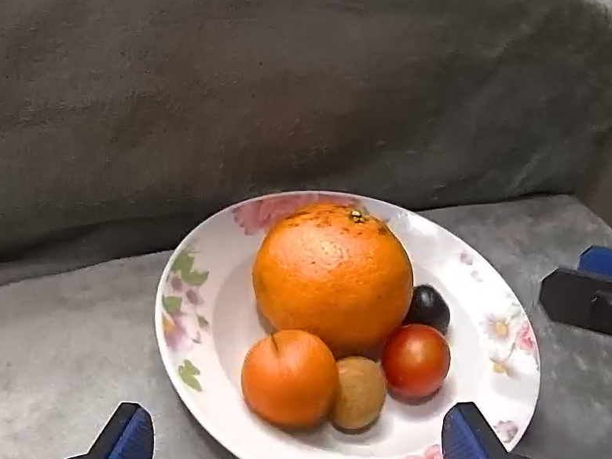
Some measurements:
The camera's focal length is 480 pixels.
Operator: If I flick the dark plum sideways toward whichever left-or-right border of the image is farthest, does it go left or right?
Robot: Left
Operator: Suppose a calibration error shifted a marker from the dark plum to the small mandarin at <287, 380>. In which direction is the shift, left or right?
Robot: Left
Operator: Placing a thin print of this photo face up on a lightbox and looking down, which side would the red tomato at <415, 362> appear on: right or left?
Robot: Right
